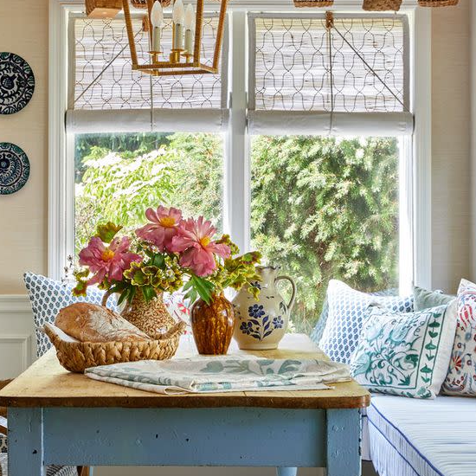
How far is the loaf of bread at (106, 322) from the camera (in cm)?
288.9
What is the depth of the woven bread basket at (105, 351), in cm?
283.4
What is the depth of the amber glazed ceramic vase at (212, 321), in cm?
314.3
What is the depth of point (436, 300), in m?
4.699
